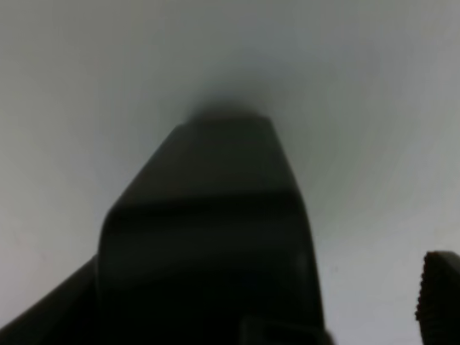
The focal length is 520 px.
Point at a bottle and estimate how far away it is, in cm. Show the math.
Position in the image: (210, 227)
Endpoints: (100, 246), (306, 218)
Size in the image = √((306 − 100)² + (246 − 218)²) = 208 px
Physical size ≈ 3.4 cm
Distance = focal length × physical size ÷ size in the image = 520 × 3.4 ÷ 208 = 8.5 cm
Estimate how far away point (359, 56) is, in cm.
16.4
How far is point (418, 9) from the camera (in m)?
0.161
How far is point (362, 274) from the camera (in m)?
0.181
